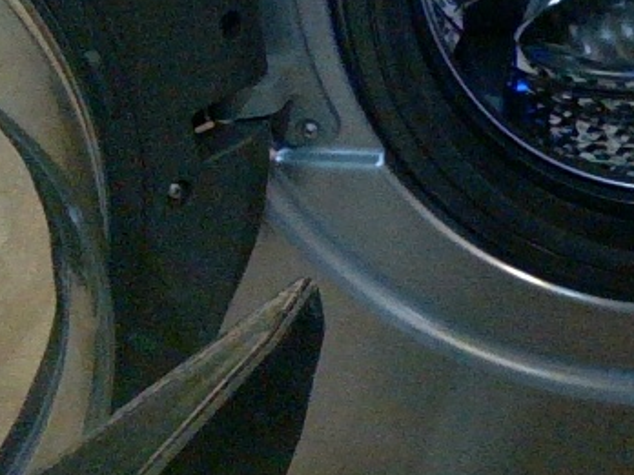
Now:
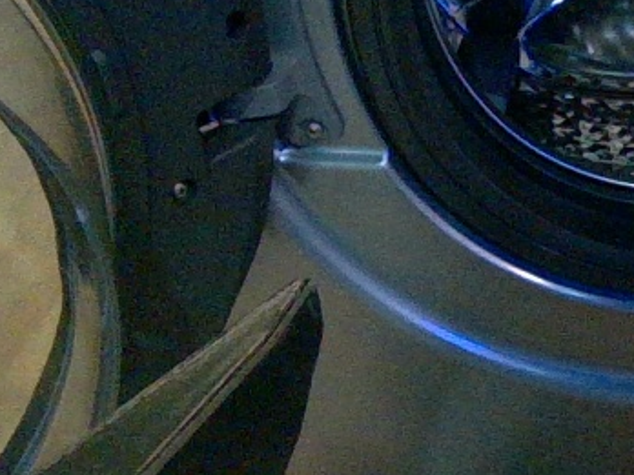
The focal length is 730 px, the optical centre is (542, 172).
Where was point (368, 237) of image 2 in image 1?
[365, 238]
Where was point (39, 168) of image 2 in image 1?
[32, 169]
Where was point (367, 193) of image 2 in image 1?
[363, 194]
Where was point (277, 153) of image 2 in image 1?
[274, 154]
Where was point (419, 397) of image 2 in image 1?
[416, 398]
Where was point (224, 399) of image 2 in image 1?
on the gripper
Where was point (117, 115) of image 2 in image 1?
[111, 116]
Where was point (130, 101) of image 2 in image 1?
[124, 101]
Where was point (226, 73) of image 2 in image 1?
[222, 74]
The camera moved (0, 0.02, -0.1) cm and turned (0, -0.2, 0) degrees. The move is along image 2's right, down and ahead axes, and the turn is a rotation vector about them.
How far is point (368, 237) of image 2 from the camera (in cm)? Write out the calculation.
Same point in image 1: (365, 238)
Lens distortion: small
With the camera's turn undone = (365, 238) rotated by (0, 0.2, 0) degrees = (368, 238)
Disparity in y = 238 - 237 = 1 px, too small to triangulate
Depth by eye ≈ 41.4 cm
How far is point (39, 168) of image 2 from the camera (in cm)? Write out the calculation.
Same point in image 1: (32, 169)
Lens distortion: too large to triangulate
Depth by eye ≈ 20.5 cm
